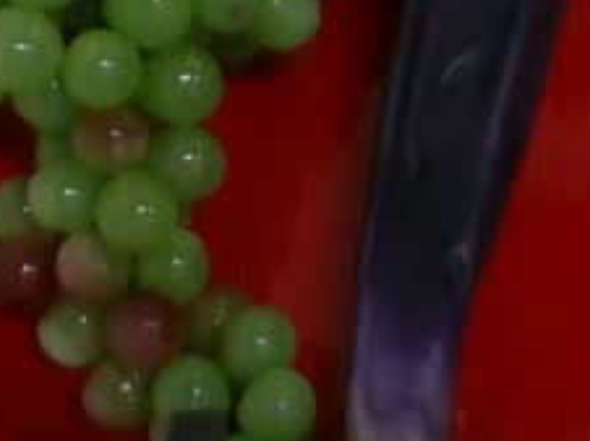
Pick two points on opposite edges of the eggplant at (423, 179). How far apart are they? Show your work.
True size: about 3.4 cm
Opposite edges: (375, 170), (508, 197)
Size in pixels = sqrt((508 - 375)^2 + (197 - 170)^2) = 136 px
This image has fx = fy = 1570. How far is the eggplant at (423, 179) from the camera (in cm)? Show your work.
Distance from the camera = focal length * true size / size in pixels = 1570 * 3.4 / 136 = 39.2 cm
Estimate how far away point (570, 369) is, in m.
0.391
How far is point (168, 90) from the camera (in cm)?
37.7
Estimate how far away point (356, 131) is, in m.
0.422
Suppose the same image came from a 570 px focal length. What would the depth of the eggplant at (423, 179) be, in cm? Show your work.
Distance from the camera = focal length * true size / size in pixels = 570 * 3.4 / 136 = 14.2 cm
